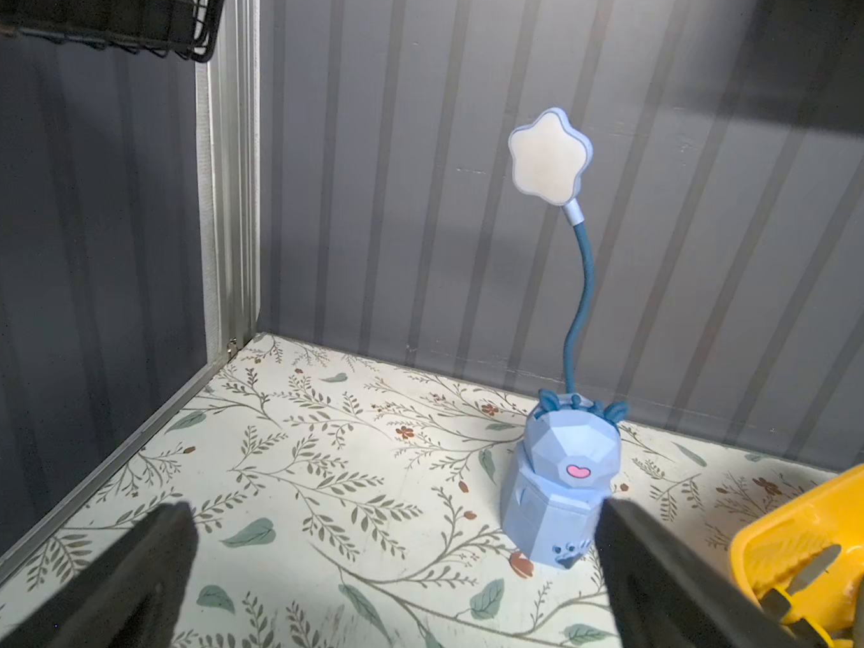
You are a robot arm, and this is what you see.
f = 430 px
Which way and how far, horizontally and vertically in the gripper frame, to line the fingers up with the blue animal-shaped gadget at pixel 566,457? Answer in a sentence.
Aligning the claw with the blue animal-shaped gadget at pixel 566,457 in the tool frame takes 4.1 inches to the right and 4.3 inches down.
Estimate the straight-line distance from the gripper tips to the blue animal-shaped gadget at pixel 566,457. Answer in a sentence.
From the end effector fingertips to the blue animal-shaped gadget at pixel 566,457 it is 7.5 inches.
